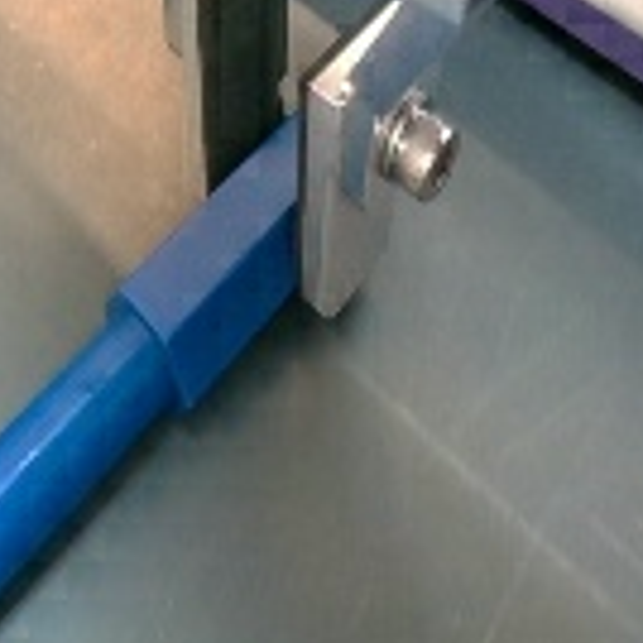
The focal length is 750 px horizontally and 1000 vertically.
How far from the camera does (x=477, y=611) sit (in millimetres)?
129

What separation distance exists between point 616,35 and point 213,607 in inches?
5.44

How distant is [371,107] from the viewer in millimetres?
120

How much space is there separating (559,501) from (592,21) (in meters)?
0.095

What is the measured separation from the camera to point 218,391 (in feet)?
0.463

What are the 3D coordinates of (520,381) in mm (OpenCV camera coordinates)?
(39, 9, 152)

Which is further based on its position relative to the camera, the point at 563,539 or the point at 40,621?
the point at 563,539

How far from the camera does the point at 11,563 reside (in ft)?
0.380

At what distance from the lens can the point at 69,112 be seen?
0.167 m

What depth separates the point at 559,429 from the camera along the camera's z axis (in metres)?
0.148

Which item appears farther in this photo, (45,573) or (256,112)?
(256,112)

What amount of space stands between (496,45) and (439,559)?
0.106m

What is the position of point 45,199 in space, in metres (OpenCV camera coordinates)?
(-0.059, -0.020, 0.155)

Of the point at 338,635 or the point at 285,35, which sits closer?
the point at 338,635

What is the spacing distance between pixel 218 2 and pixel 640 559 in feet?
0.346

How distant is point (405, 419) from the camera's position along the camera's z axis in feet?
0.472

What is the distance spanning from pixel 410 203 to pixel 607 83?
62 millimetres

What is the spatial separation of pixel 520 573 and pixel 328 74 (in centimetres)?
7.2

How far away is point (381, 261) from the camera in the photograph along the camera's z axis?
16.0cm

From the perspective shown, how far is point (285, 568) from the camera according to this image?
0.419 feet

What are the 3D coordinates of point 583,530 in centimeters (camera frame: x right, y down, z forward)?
(4.7, 2.8, 13.9)
